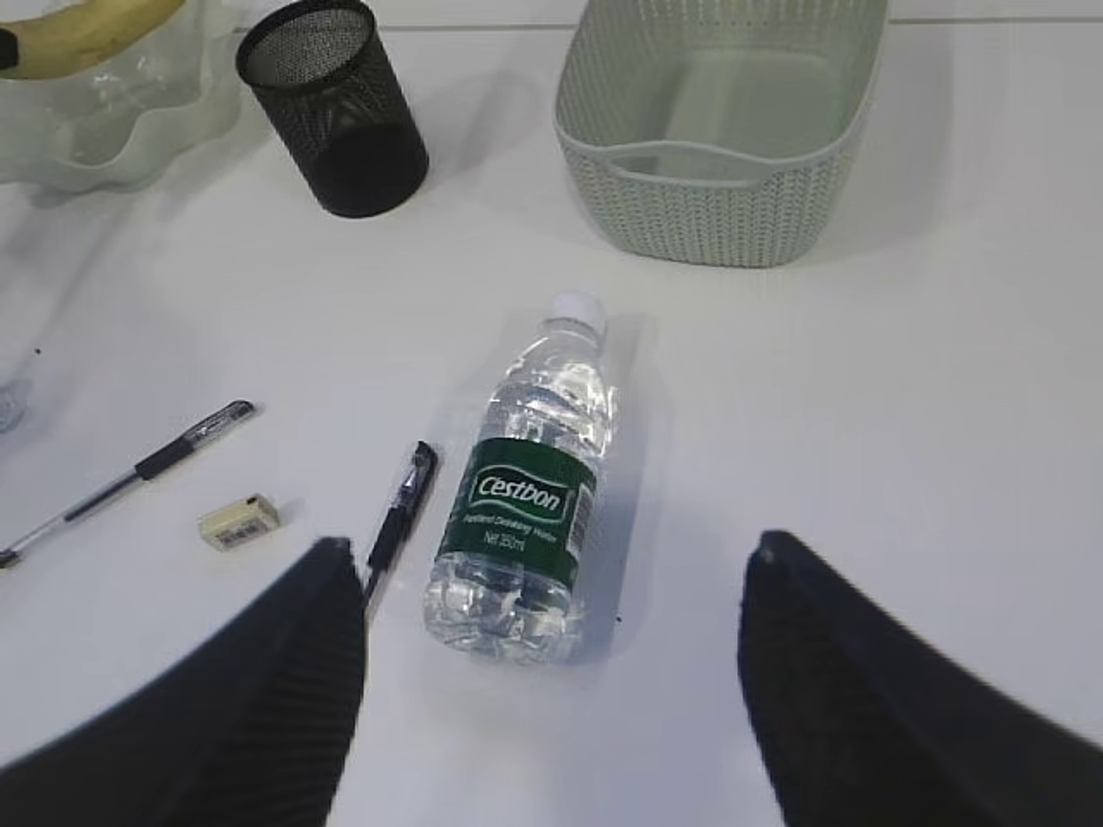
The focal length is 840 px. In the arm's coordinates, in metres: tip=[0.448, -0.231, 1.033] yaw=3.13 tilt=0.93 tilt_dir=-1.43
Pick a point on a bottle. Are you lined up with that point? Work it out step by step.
Bottle: at (514, 534)
Spot straight below the gripper: (666, 737)
Gap right in the image ~ -0.052 m
Gap up in the image ~ 0.072 m
Image right, in the arm's axes = (cos(yaw), sin(yaw)) = (cos(3.13), sin(3.13)) = (-1.000, 0.012)
Image up, in the arm's axes = (-sin(yaw), cos(yaw)) = (-0.012, -1.000)
Move = gap right * image right + gap up * image up = -0.052 * (-1.000, 0.012) + 0.072 * (-0.012, -1.000) = (0.051, -0.073) m
New position = tip + move = (0.448, -0.231) + (0.051, -0.073) = (0.499, -0.304) m
Length of the move = sqrt(0.051**2 + (-0.073)**2) = 0.089 m
Lined up (within 0.02 m)? 0.089 >= 0.02, so no
